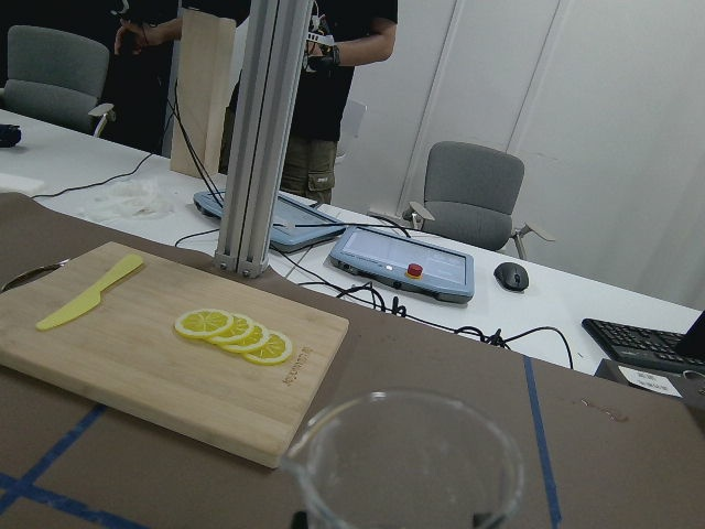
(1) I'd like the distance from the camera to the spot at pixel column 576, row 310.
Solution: Approx. 43.9 inches.
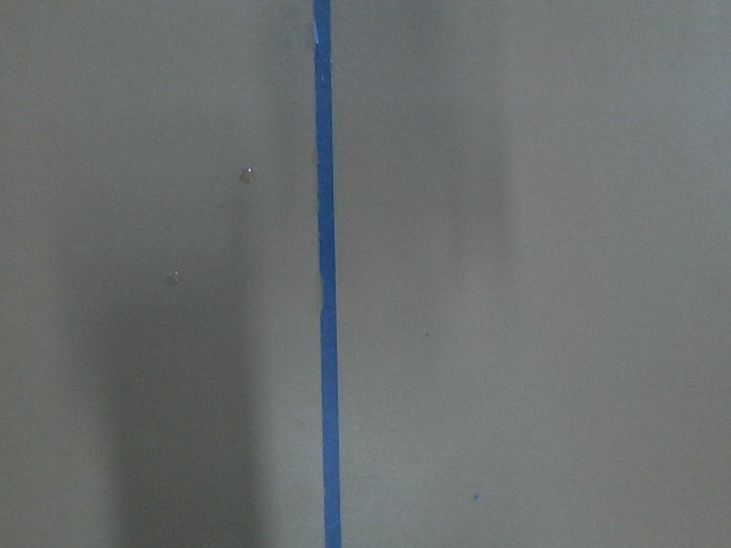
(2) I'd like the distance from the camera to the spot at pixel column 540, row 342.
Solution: Approx. 12.9 inches.
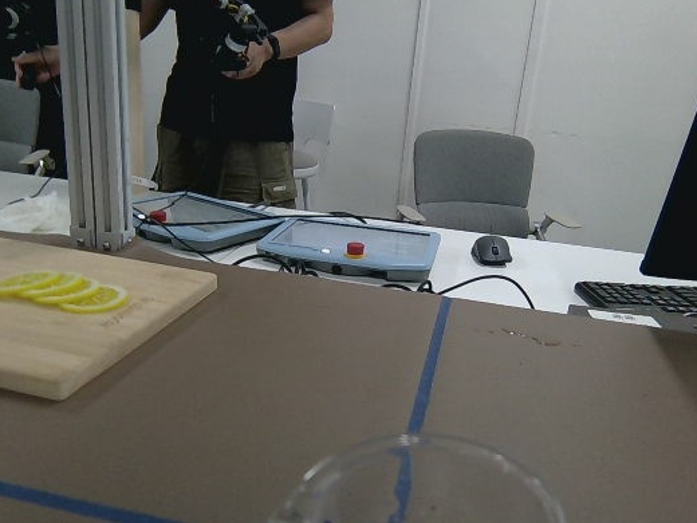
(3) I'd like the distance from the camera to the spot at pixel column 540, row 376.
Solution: Approx. 20.2 inches.
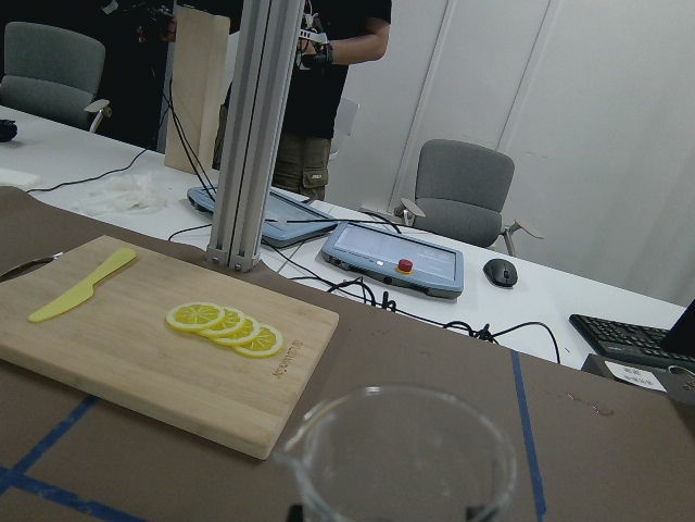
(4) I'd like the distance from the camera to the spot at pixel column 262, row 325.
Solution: Approx. 21.6 inches.
